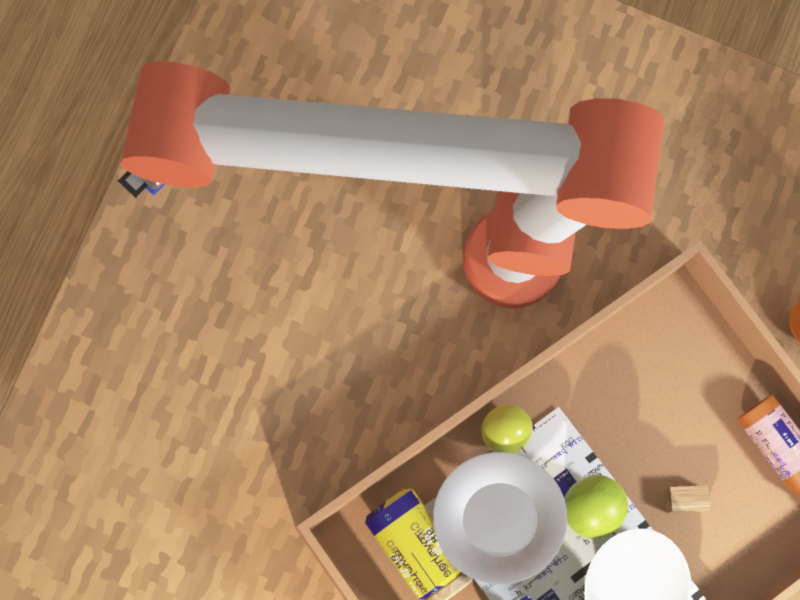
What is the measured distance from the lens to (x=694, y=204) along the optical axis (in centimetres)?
197.6

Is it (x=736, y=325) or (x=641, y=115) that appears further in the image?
(x=736, y=325)

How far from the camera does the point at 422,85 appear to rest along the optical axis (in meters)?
1.983

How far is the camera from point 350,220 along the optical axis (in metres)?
1.939

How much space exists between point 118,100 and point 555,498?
116.5 cm

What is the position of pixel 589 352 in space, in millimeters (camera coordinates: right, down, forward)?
(236, 65, 1921)

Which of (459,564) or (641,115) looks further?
(459,564)

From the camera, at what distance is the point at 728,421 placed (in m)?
1.915

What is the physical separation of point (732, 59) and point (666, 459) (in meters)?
0.537

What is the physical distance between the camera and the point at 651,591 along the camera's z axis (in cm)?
184.0

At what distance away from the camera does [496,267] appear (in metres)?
1.875

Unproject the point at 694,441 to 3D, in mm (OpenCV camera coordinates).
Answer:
(364, 175, 1907)

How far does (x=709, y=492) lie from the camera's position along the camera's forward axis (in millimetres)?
1895

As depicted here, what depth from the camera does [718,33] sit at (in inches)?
105.88

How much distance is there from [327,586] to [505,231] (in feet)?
1.579

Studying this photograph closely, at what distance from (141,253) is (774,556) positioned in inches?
33.93

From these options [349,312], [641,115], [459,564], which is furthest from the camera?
[349,312]
